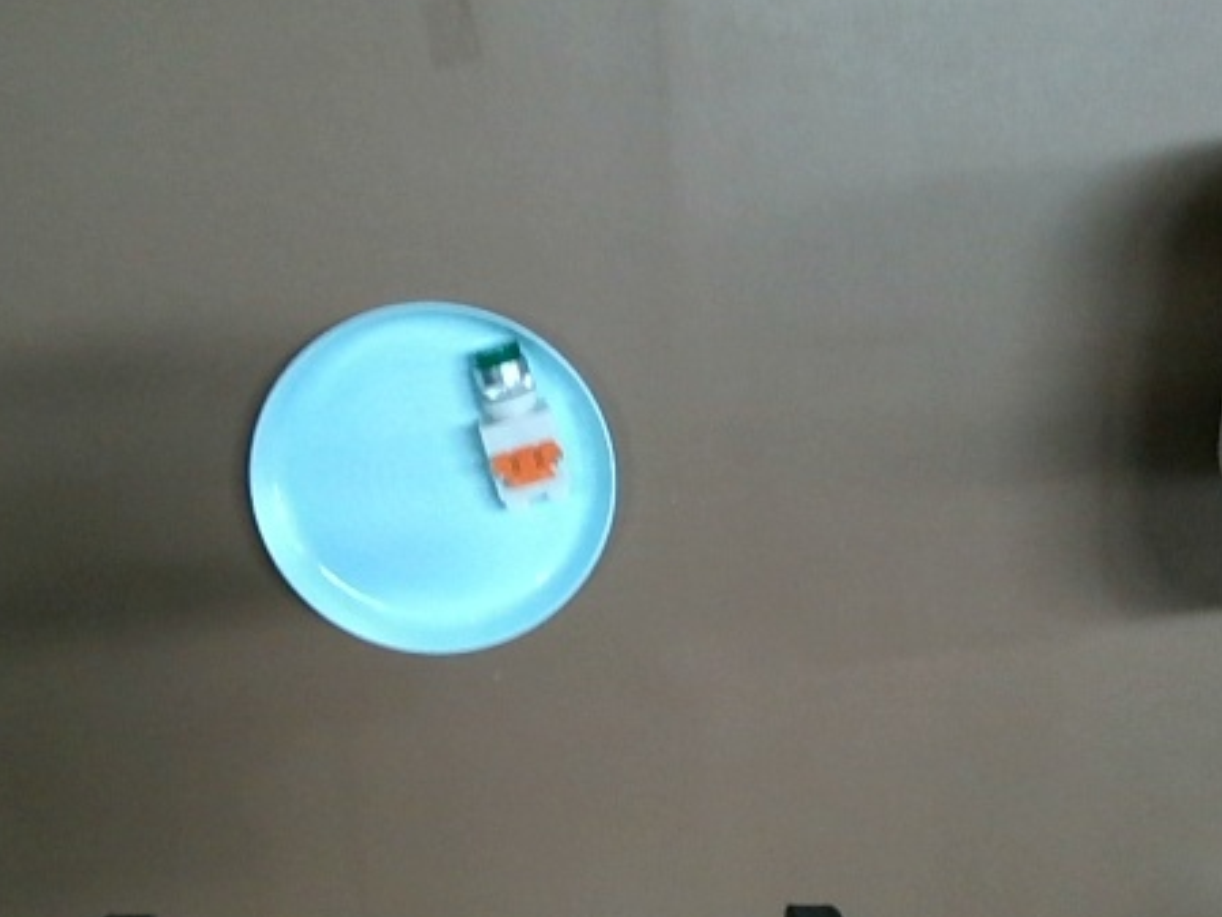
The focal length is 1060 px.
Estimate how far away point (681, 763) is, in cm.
61.5
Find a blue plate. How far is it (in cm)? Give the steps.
Location: (387, 529)
Opposite edges: (249, 477), (613, 477)
Size in pixels = 613 - 249 = 364 px
Actual size ~ 18.4 cm
Distance from the camera = focal length * actual size / size in pixels = 1060 * 18.4 / 364 = 53.6 cm
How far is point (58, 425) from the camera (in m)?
0.530
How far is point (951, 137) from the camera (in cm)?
50.4
